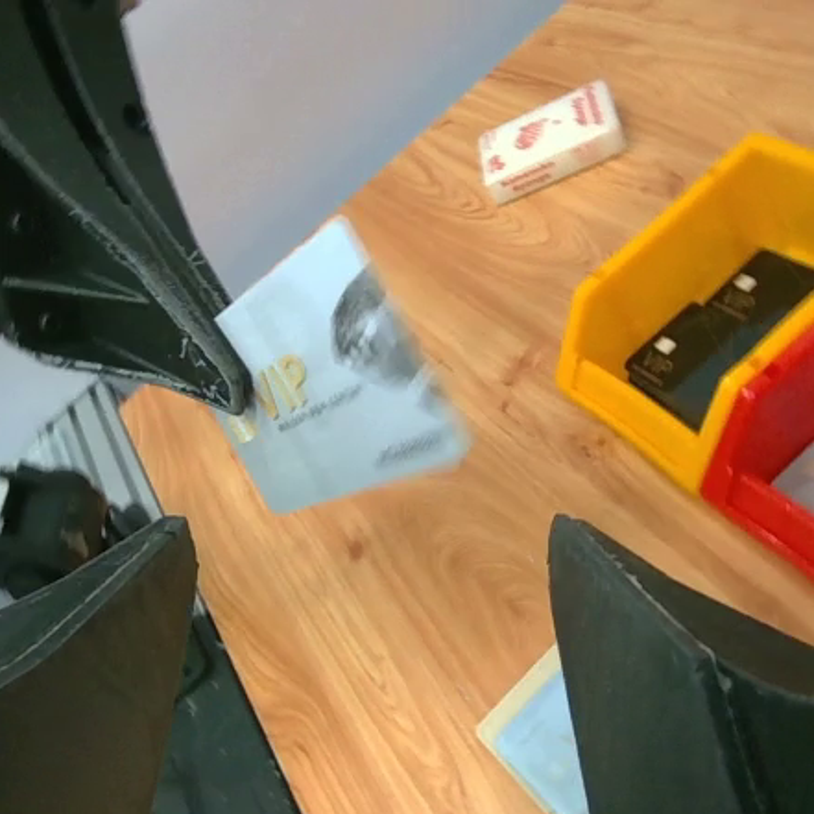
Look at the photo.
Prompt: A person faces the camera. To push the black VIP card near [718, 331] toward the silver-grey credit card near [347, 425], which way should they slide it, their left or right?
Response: Right.

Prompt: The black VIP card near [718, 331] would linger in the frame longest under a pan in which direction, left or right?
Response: Right.

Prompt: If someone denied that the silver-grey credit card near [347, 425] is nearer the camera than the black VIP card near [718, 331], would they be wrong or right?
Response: Wrong.

